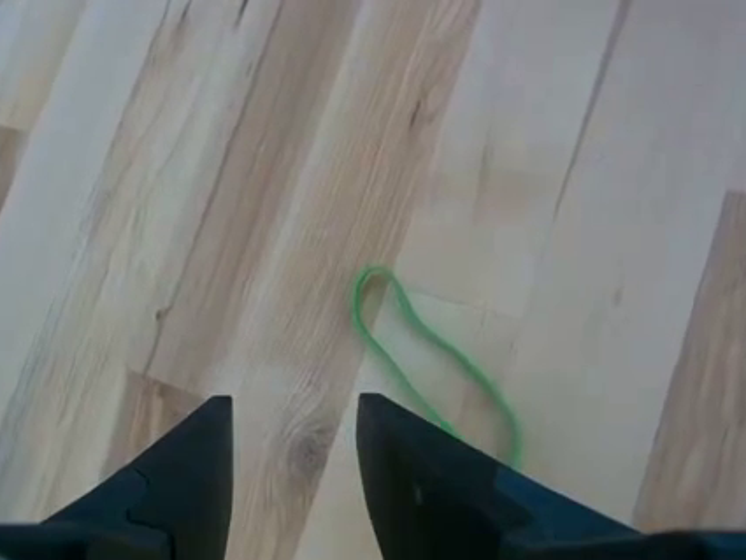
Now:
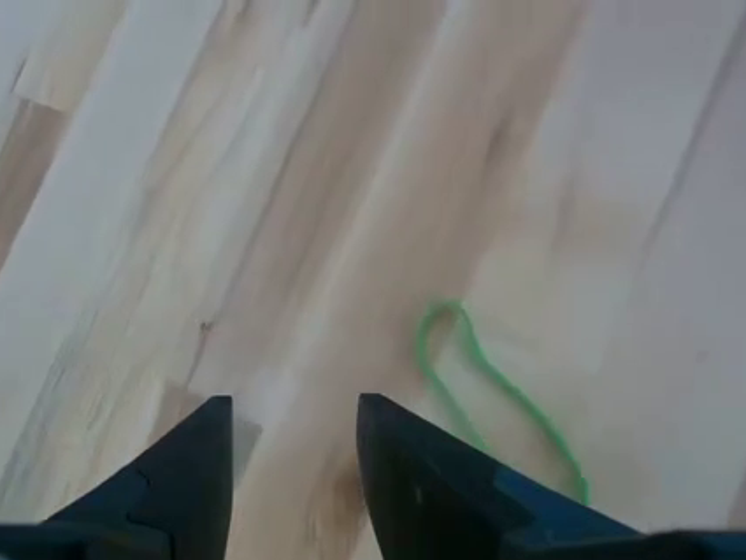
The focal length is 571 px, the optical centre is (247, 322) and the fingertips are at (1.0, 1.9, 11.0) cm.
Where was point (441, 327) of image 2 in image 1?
[375, 293]
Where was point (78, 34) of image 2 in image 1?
[32, 59]
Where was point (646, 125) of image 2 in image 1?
[551, 85]
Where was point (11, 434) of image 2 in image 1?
out of view
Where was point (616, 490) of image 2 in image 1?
[549, 436]
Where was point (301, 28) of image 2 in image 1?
[232, 34]
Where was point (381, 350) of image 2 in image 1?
[322, 320]
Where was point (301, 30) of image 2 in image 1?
[232, 35]
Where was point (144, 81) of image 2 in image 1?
[94, 96]
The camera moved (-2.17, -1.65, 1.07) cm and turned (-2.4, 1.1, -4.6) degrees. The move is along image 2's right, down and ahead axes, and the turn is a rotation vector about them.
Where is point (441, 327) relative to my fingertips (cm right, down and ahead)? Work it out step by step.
In image 1: (375, 293)
Lens distortion: small
Without the rotation = (375, 293) rotated by (2.4, -1.1, 4.6) degrees = (367, 279)
Shift in x = 367 − 441 = -74 px
Pixels from centre = 367 − 247 = 120 px
Depth = (focal length × move right − pixels from centre × move ahead) / shift = (571 × (-2.17) − 120 × 1.07) / (-74) = (-1239.07 − 128.4) / (-74) = -1367.47 / (-74) = 18.5 cm
Right of the camera = (x − centre x) × depth / focal length = (441 − 247) × 18.5 / 571 = 6.3 cm
Down from the camera = (y − centre y) × depth / focal length = (327 − 322) × 18.5 / 571 = 0.2 cm
From the fingertips = (right, down, depth) − fingertips = (6.3, 0.2, 18.5) − (1.0, 1.9, 11.0) = (5.3, -1.7, 7.5) cm
Is that point where the fingertips would close? no
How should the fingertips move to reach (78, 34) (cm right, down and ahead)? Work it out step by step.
In image 1: (32, 59)
Lens distortion: small
Without the rotation = (32, 59) rotated by (2.4, -1.1, 4.6) degrees = (38, 10)
Shift in x = 38 − 78 = -40 px
Pixels from centre = 38 − 247 = -209 px
Depth = (focal length × move right − pixels from centre × move ahead) / shift = (571 × (-2.17) − (-209) × 1.07) / (-40) = (-1239.07 − (-223.63)) / (-40) = -1015.44 / (-40) = 25.4 cm
Right of the camera ≈ -7.7 cm
Down from the camera ≈ -12.9 cm
From the fingertips = (right, down, depth) − fingertips = (-7.7, -12.9, 25.4) − (1.0, 1.9, 11.0) = (-8.7, -14.8, 14.4) cm
Is that point where the fingertips would close? no
